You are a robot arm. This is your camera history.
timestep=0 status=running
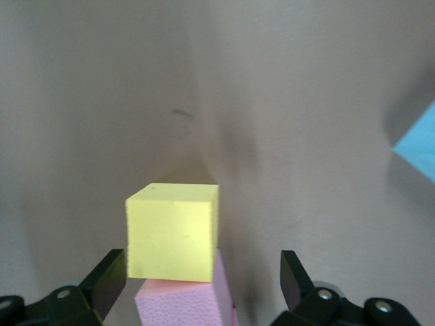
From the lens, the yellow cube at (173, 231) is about 18.8 cm away.
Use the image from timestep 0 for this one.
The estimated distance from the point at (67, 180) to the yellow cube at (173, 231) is 13.3 cm.
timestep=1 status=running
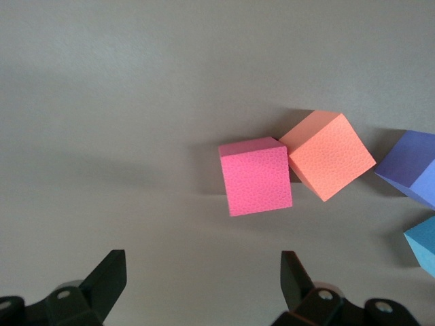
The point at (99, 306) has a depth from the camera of 11.9 cm.
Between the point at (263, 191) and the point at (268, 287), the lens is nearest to the point at (263, 191).
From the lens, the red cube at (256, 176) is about 24.4 cm away.
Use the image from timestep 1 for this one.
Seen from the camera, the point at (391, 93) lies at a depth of 29.0 cm.
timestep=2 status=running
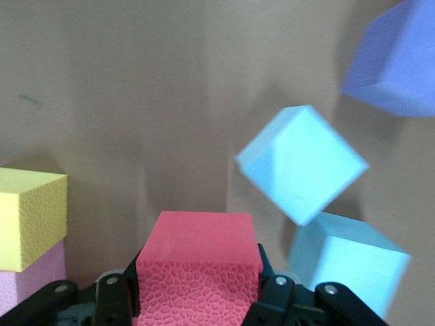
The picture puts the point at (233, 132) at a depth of 23.2 cm.
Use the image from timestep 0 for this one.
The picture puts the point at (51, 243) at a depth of 26.0 cm.
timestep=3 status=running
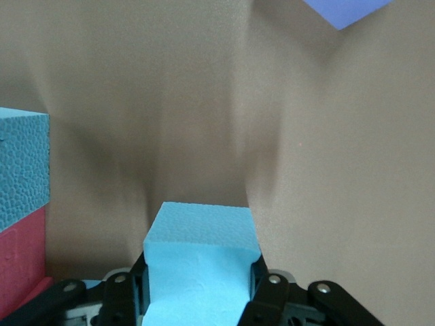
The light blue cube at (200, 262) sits 13.1 cm from the camera.
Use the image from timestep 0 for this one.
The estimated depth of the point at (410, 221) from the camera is 23.4 cm.
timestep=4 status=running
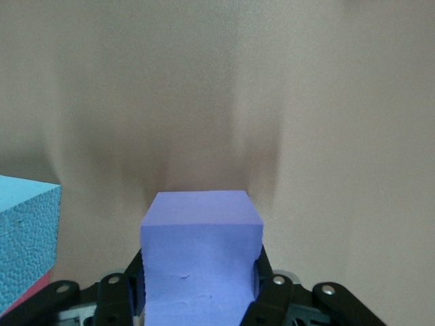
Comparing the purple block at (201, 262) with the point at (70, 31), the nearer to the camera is the purple block at (201, 262).
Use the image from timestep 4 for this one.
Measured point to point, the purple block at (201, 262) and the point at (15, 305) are 12.0 cm apart.
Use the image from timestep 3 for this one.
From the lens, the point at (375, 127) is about 17.4 cm away.
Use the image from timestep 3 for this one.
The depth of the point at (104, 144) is 17.0 cm.
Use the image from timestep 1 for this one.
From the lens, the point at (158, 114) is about 28.7 cm away.
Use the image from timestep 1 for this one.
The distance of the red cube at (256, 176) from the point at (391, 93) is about 18.7 cm.
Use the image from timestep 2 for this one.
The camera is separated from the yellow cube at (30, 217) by 19.7 cm.
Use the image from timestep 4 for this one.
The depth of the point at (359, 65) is 17.3 cm.
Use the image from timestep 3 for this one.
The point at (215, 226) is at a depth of 14.8 cm.
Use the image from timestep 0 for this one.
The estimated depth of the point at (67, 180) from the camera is 25.0 cm.
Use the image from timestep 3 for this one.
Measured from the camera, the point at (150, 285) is 13.3 cm away.
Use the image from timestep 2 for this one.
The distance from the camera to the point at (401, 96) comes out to 18.0 cm.
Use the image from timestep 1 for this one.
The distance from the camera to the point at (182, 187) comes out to 30.9 cm.
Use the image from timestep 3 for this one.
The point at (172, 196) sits 18.0 cm from the camera.
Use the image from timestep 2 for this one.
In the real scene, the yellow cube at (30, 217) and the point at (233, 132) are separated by 17.3 cm, point to point.
